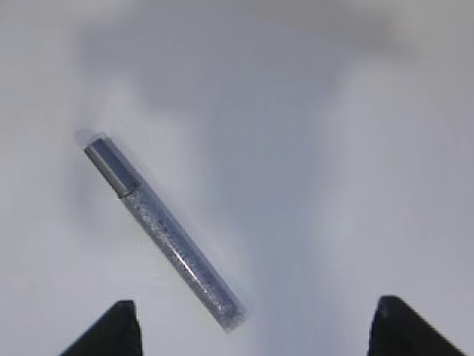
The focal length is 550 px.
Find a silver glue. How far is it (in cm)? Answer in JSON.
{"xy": [167, 236], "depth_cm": 30.2}
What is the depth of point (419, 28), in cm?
31.6
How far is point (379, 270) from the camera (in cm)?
33.2
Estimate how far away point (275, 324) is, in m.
0.328
